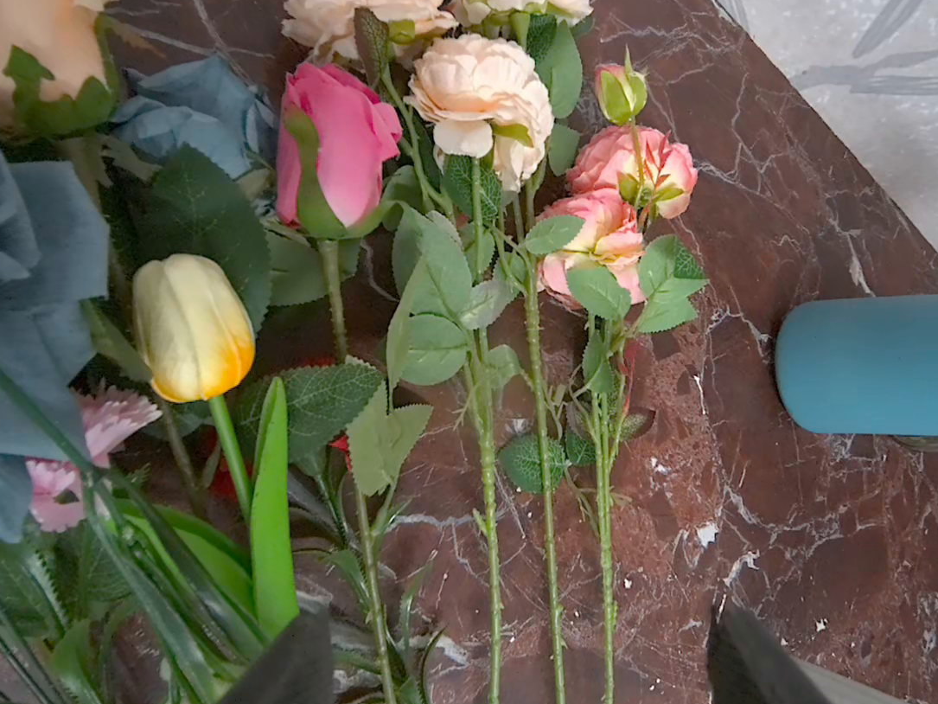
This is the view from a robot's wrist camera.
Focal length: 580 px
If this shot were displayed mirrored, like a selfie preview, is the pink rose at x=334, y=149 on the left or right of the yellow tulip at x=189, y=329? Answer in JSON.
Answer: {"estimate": "left"}
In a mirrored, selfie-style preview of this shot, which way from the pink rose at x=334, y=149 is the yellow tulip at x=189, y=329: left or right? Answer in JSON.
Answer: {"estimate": "right"}
